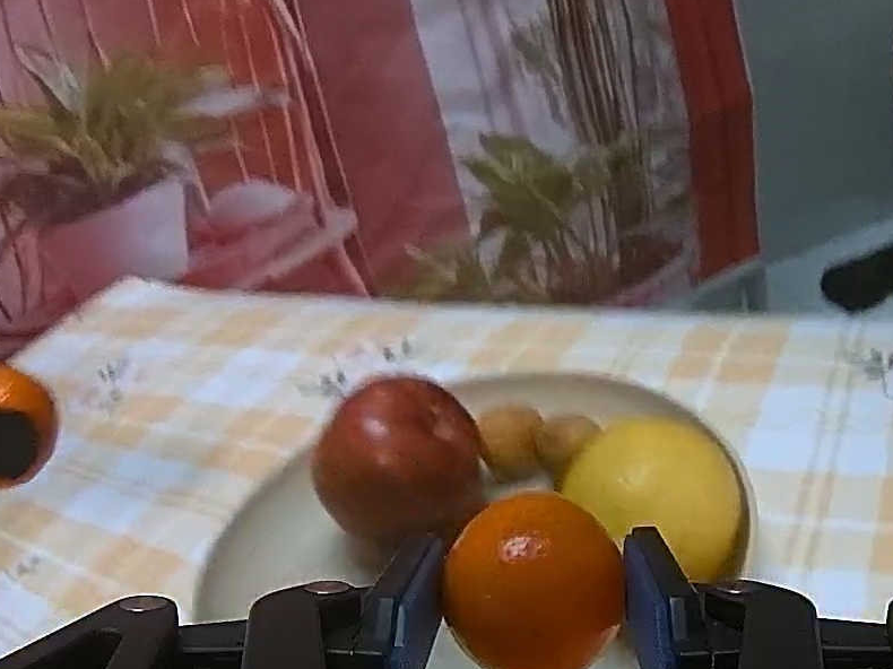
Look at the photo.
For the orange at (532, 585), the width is 1.2 in.
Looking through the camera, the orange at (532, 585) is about 5.1 in away.
